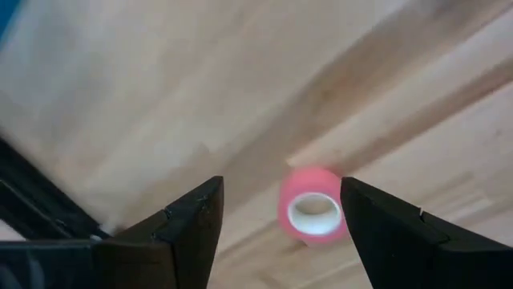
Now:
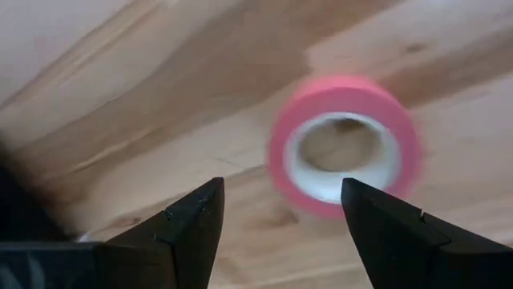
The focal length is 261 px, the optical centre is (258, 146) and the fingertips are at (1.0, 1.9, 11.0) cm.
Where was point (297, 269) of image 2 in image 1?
[311, 277]
